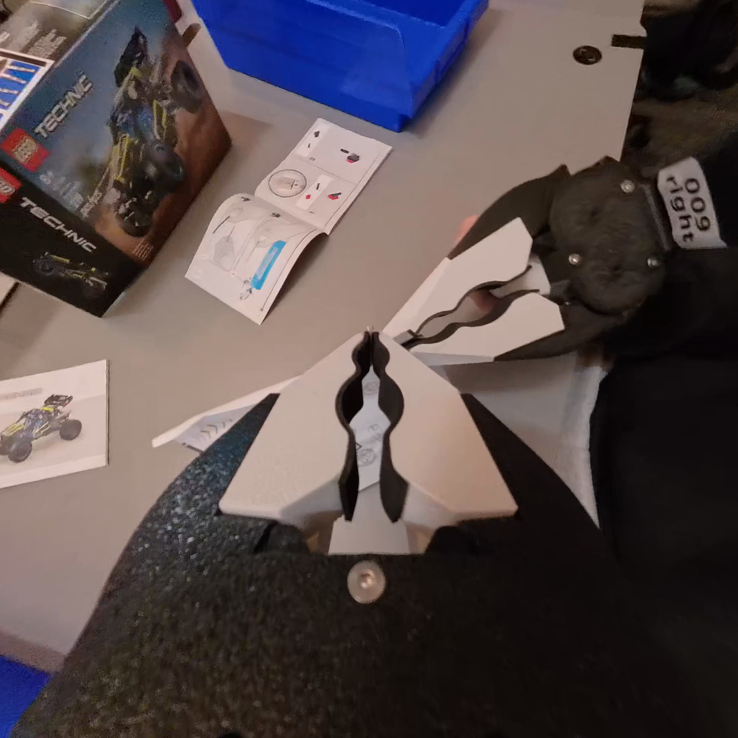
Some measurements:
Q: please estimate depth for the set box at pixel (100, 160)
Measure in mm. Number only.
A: 261
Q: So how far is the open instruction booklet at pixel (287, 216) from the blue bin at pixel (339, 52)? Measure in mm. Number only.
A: 171
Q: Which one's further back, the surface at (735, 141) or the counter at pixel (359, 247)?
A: counter at pixel (359, 247)
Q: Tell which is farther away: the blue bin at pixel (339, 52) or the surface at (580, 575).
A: blue bin at pixel (339, 52)
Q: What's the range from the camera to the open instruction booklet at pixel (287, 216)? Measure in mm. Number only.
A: 333
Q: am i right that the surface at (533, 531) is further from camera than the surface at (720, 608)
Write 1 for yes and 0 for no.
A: 0
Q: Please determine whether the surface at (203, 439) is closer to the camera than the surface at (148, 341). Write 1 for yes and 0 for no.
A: 1
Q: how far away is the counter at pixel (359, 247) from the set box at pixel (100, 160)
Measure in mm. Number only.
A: 232
